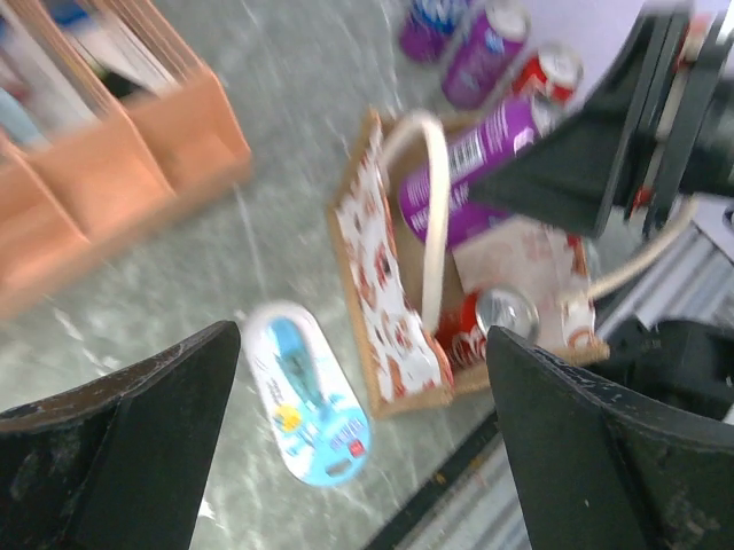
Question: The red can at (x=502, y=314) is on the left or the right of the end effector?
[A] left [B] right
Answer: B

